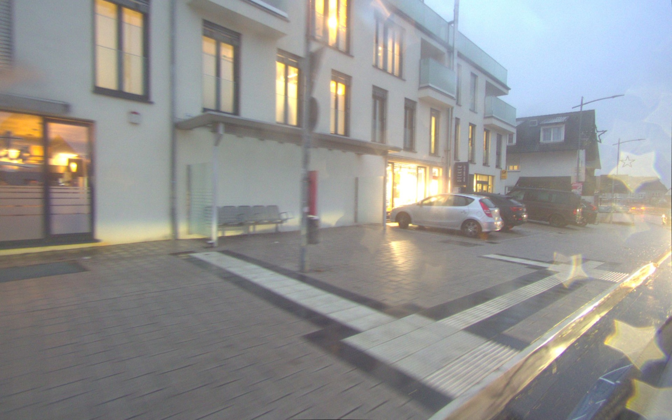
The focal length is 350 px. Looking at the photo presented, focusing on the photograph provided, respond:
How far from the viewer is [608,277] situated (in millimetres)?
6500

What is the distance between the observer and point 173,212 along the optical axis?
29.3ft

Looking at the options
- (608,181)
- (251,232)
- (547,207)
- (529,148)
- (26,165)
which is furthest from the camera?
(529,148)

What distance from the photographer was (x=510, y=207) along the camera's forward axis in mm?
14082

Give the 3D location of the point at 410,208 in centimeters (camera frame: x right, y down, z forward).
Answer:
(308, 9, 1354)

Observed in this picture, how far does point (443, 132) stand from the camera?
19365mm

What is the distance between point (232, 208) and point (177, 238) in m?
1.79

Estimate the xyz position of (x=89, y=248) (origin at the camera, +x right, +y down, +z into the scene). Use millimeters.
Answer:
(-5391, 904, 7722)

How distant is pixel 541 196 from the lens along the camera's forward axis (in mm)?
19151

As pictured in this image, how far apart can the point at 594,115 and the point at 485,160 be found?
1945 cm

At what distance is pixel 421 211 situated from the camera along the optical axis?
13294 mm

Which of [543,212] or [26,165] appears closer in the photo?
[26,165]

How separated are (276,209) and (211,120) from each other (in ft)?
13.2

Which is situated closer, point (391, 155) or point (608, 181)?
point (391, 155)

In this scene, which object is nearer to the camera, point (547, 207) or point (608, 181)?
point (547, 207)

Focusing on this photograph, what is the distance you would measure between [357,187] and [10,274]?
1089 cm

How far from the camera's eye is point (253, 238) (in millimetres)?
9643

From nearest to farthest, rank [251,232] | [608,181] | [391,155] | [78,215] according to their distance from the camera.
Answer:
[78,215] → [251,232] → [391,155] → [608,181]

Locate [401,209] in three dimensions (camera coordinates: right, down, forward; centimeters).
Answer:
(280, 12, 1381)

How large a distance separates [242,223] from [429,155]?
465 inches

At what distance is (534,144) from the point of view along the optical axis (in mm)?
34737

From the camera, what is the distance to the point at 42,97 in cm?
710

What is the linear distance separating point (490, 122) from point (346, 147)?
54.0 feet
